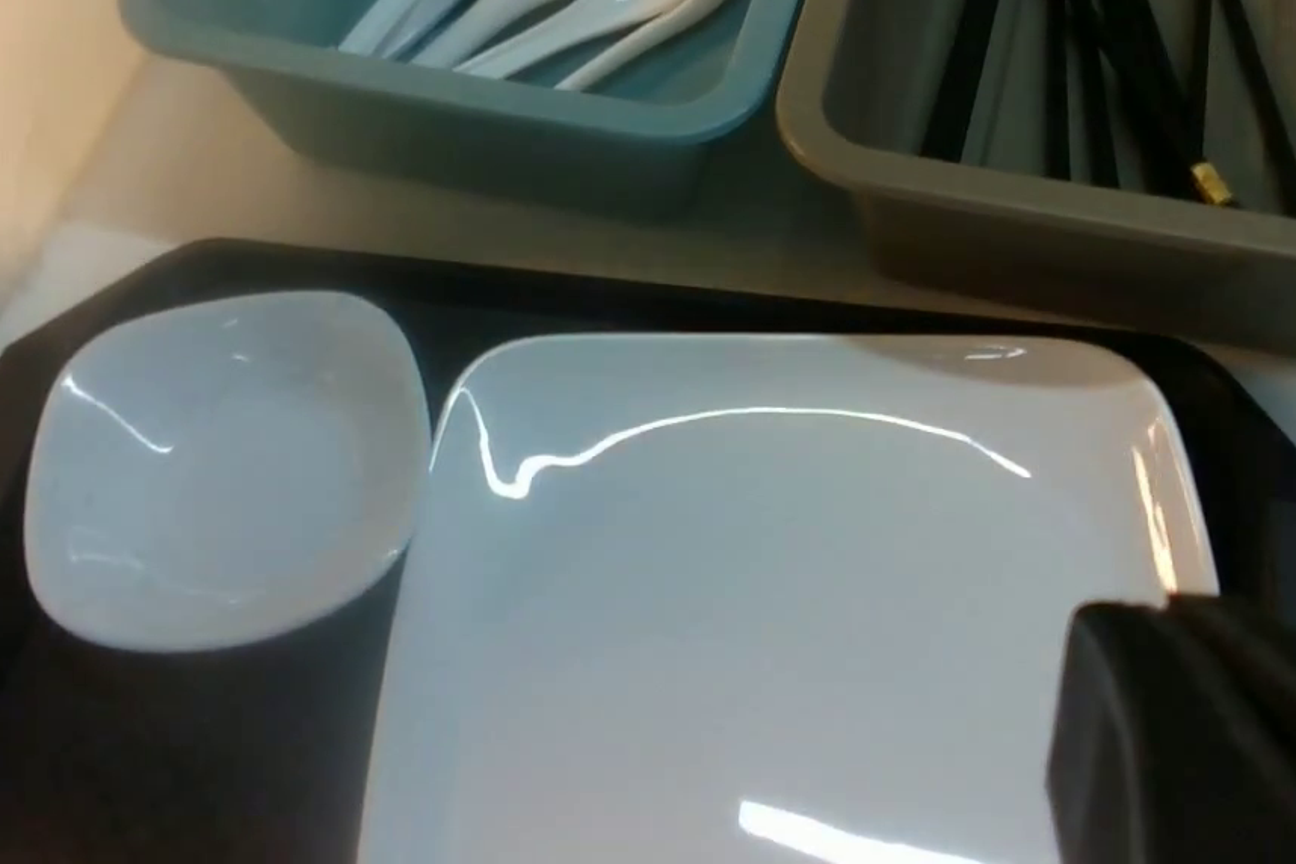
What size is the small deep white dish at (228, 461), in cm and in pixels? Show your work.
True size ≈ 12.6 cm
Edge pixels: (27, 493), (427, 453)
Size in pixels = √((427 - 27)² + (493 - 453)²) = 402 px
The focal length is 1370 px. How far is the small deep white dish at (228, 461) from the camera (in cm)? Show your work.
Depth = focal length · true size / size in pixels = 1370 · 12.6 / 402 = 42.9 cm
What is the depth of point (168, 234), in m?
0.529
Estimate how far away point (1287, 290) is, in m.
0.413
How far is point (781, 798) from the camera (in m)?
0.386
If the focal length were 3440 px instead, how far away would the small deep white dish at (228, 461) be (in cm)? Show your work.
Depth = focal length · true size / size in pixels = 3440 · 12.6 / 402 = 107.8 cm
